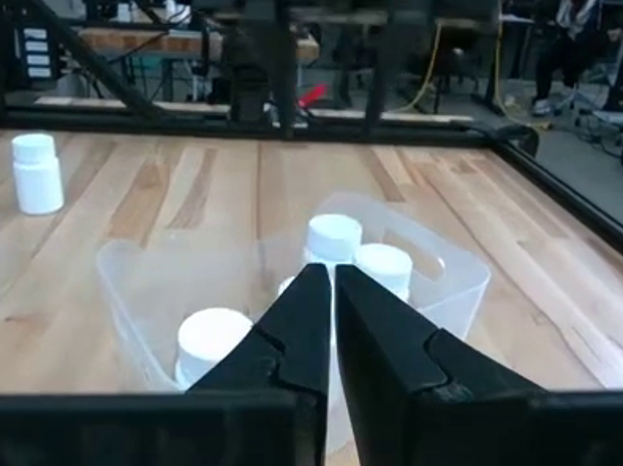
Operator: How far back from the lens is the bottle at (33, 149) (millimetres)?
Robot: 478 mm
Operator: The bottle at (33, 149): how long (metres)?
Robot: 0.076 m
